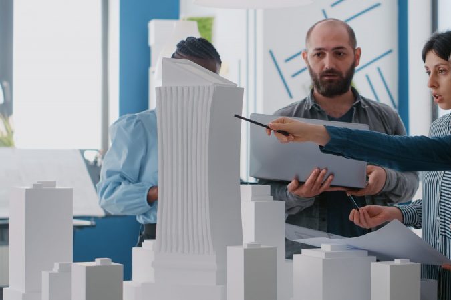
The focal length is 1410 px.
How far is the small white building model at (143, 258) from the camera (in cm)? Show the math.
Edge pixels: (145, 240), (144, 282)
Real size ≈ 11.6 cm
Size in pixels = √((145 − 144)² + (282 − 240)²) = 42 px
Distance from the camera = focal length × real size ÷ size in pixels = 1410 × 11.6 ÷ 42 = 389.4 cm
